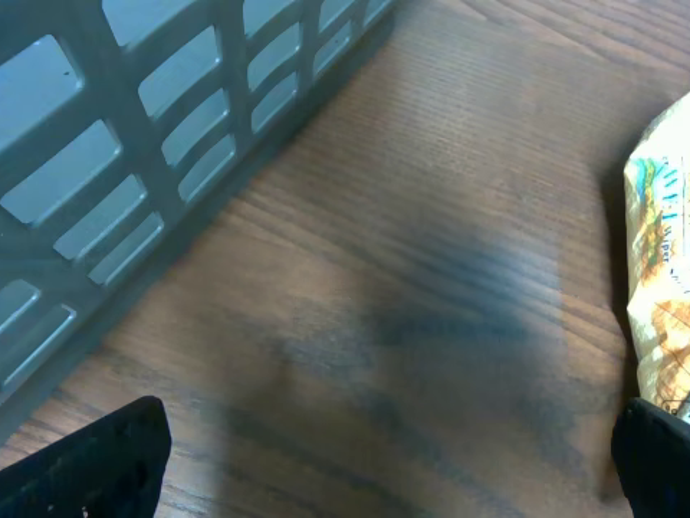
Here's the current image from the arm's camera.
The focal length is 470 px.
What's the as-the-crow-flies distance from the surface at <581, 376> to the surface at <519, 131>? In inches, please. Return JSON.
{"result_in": 4.8}

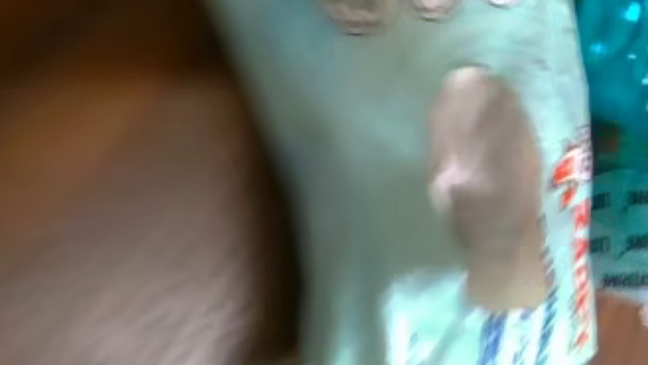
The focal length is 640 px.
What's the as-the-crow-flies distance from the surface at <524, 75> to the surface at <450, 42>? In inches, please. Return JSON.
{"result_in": 0.7}

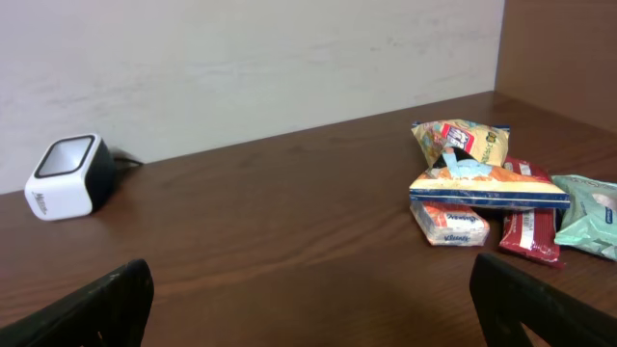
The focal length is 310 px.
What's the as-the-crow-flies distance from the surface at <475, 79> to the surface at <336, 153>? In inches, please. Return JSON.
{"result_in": 14.6}

